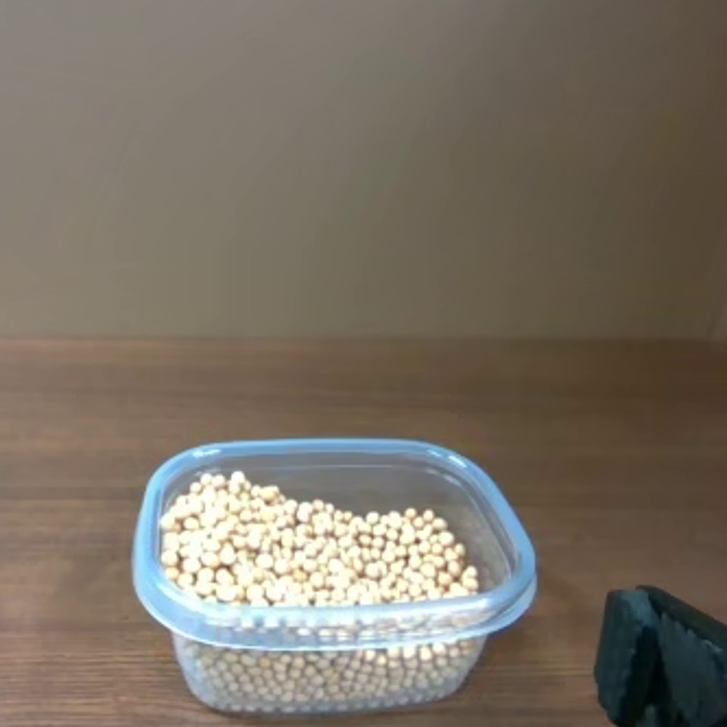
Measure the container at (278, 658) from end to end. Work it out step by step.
Actual size ≈ 15.5 cm
Edges: (134, 576), (535, 576)
Size in the image = 535 - 134 = 401 px
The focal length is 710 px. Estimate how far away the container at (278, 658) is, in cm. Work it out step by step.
Distance = focal length · actual size / size in the image = 710 · 15.5 / 401 = 27.4 cm
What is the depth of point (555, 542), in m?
0.41
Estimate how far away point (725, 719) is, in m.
0.07
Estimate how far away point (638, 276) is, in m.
0.66
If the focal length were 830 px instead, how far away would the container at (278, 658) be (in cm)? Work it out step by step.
Distance = focal length · actual size / size in the image = 830 · 15.5 / 401 = 32.1 cm
